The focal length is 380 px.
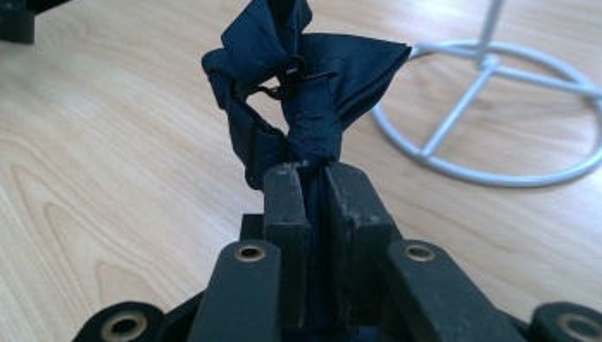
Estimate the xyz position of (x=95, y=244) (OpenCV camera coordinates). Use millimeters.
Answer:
(-104, 37, 185)

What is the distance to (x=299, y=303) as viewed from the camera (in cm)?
8.0

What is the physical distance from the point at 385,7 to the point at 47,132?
0.287m

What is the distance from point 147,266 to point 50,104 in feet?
0.575

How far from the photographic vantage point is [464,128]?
0.226 metres

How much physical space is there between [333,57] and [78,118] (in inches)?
8.10

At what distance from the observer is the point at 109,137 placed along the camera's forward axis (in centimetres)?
24.0

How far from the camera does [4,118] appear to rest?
26.2 centimetres

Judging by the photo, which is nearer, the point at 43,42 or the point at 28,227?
the point at 28,227

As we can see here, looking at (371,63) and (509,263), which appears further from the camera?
(509,263)

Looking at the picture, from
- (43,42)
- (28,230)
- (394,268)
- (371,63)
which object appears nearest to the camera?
(394,268)

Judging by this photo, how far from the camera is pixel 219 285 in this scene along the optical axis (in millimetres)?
61

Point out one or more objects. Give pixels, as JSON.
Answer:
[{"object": "dark blue bow tie", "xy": [297, 73]}]

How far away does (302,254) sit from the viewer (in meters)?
0.078

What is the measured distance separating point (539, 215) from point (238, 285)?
17.4 centimetres

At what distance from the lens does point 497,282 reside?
0.532ft

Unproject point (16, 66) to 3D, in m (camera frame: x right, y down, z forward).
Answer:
(-0.246, -0.090, 0.310)

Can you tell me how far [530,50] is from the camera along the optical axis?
26.8 centimetres
